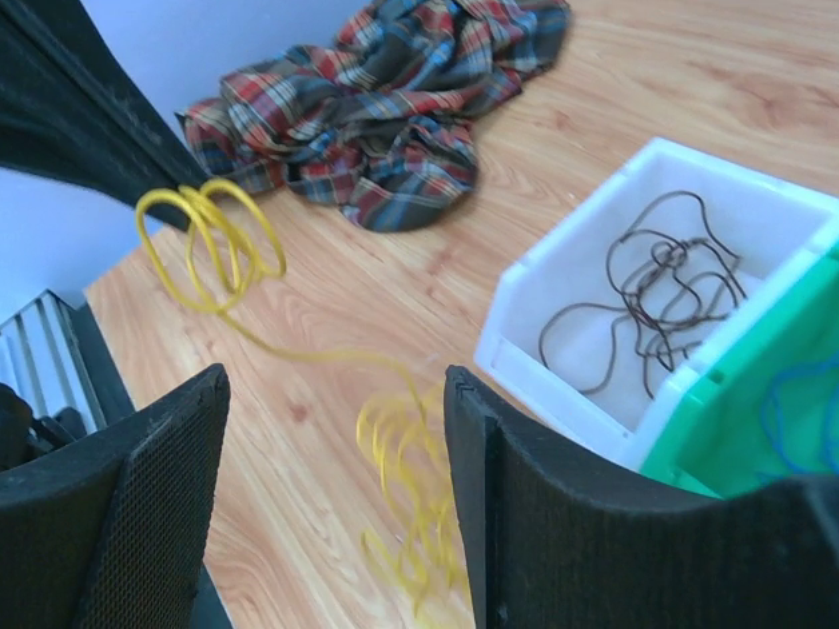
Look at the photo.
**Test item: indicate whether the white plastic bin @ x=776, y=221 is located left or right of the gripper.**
Right.

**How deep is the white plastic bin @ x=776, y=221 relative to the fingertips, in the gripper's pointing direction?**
Roughly 0.162 metres.

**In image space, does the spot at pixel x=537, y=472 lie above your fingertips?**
No.

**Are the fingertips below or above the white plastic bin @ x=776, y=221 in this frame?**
Below.

